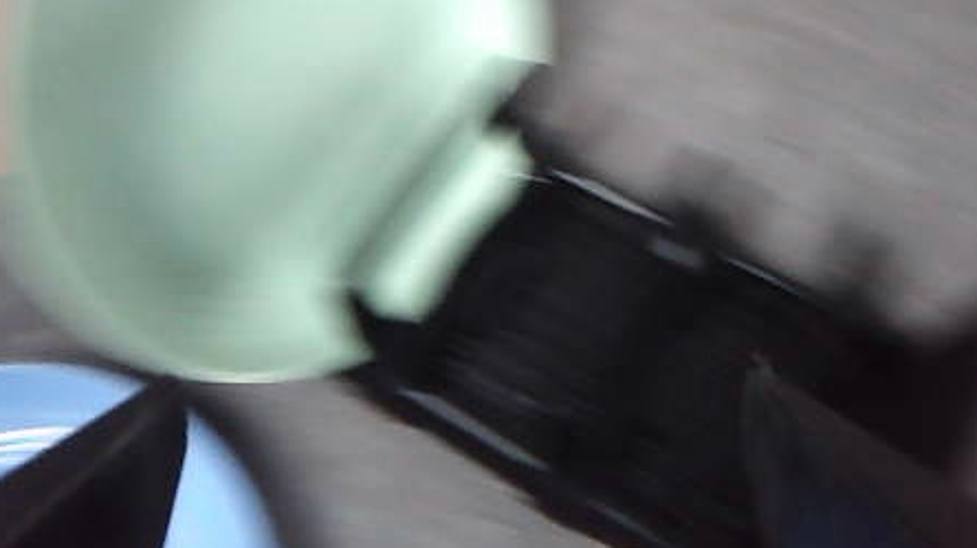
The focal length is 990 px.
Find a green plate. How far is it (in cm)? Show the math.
Location: (282, 12)
Edge pixels: (15, 19), (498, 103)
Size in pixels = sqrt((498 - 15)^2 + (103 - 19)^2) = 490 px
Real size: about 15.4 cm
Distance from the camera = focal length * real size / size in pixels = 990 * 15.4 / 490 = 31.1 cm
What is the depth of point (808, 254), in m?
0.38
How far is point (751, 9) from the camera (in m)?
0.43
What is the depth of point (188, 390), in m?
0.36
